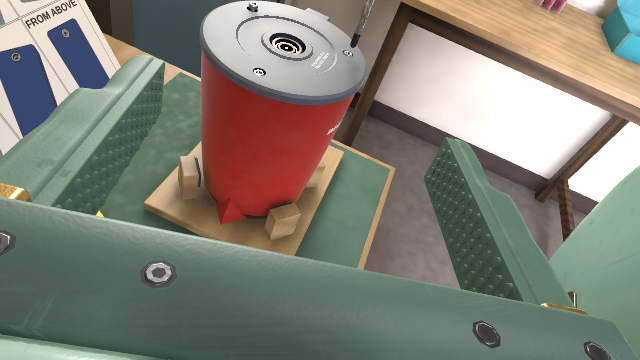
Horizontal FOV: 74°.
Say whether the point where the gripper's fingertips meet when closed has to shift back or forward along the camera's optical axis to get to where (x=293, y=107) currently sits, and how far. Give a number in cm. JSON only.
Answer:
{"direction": "forward", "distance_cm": 20.2}

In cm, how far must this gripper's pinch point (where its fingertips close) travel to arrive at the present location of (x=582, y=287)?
26.0

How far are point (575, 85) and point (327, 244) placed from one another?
104.7 centimetres

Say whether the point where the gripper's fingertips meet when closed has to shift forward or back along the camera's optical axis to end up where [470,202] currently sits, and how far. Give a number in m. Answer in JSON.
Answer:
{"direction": "back", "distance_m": 0.024}

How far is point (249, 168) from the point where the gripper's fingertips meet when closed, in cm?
27.1

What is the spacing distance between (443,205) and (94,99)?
110mm

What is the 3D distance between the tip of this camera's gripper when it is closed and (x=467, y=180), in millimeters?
58

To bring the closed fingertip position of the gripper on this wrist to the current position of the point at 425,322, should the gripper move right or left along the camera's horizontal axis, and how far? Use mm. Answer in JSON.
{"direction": "right", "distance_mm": 21}

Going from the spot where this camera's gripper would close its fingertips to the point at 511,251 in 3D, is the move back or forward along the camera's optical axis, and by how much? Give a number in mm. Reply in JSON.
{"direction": "back", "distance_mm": 42}

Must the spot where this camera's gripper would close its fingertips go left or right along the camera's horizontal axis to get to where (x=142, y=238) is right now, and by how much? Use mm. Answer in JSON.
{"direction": "left", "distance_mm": 21}

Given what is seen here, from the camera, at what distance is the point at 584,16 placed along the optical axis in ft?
4.869

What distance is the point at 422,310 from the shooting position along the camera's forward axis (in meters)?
0.067

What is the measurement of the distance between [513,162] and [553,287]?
212.5 centimetres

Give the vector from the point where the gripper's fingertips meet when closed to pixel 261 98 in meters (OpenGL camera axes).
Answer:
(-0.043, 0.047, -0.196)

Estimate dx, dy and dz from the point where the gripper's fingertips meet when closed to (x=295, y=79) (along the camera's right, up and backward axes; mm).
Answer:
(-16, 65, -205)

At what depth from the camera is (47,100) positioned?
18.62 inches

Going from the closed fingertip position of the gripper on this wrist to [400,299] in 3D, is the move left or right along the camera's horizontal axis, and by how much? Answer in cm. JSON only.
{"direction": "right", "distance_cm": 1.8}

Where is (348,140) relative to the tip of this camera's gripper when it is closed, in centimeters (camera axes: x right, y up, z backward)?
(11.1, 12.8, -142.6)

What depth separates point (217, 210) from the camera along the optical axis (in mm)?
483

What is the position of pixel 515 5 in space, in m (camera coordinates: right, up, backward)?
(0.624, 0.557, -1.348)
